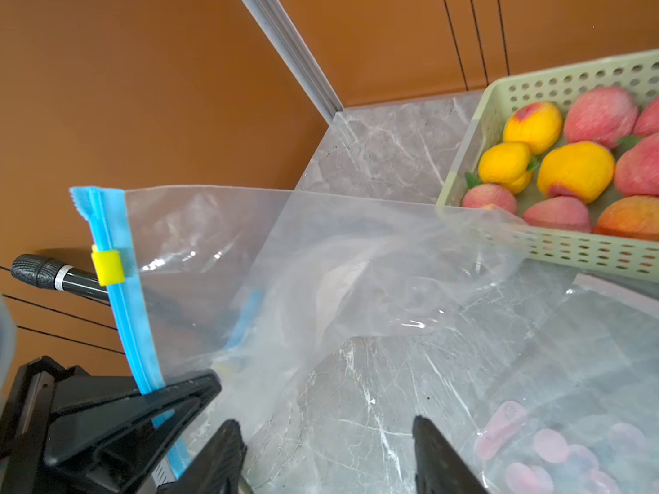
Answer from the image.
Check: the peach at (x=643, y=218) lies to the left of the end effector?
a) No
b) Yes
a
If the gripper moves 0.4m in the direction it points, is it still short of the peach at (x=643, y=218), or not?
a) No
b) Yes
a
